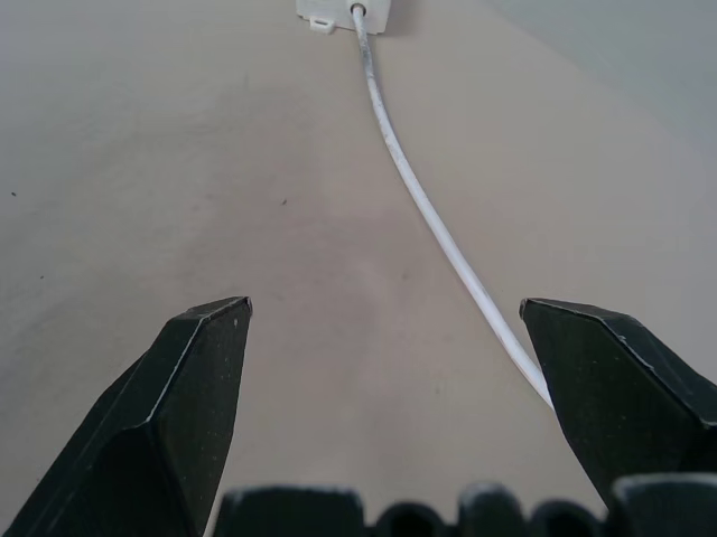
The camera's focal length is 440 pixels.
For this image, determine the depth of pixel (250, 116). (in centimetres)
around 24.4 cm

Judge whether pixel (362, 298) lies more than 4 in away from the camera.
yep

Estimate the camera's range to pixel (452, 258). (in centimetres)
around 21.8 cm

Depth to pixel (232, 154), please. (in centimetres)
around 22.9 cm

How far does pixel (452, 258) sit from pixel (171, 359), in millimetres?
around 169 mm

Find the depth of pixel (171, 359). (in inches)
around 2.7 in

